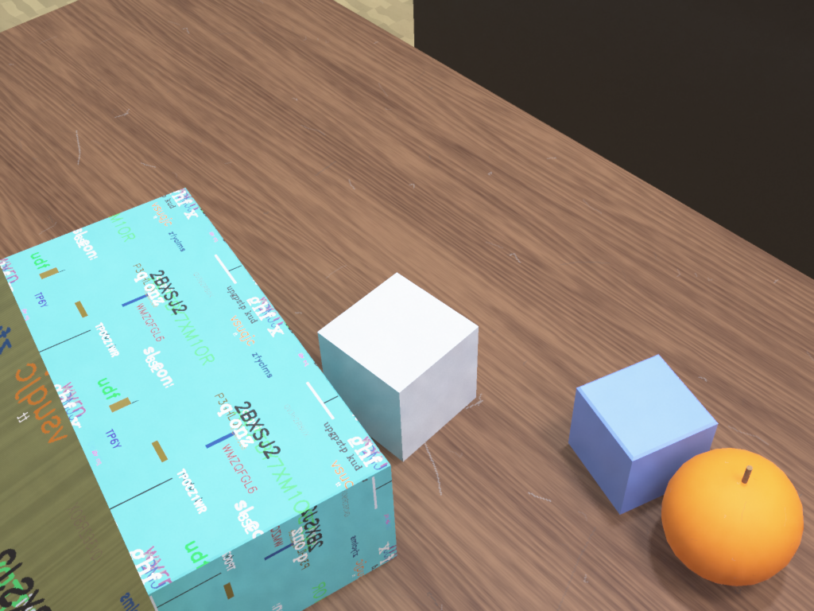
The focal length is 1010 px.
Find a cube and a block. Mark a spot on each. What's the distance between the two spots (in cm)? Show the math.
Cube: pixel (401, 363), depth ≈ 47.9 cm
Block: pixel (638, 430), depth ≈ 46.0 cm
Difference across the image ≈ 11.2 cm
Depth difference = 47.9 - 46.0 = 1.9 cm
Straight-line distance = √(difference across the image² + depth difference²) = √(11.2² + 1.9²) = 11.4 cm
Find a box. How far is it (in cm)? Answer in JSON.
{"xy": [203, 415], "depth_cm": 43.6}
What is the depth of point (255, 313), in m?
0.477
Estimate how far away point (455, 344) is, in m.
0.486
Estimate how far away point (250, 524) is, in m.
0.398
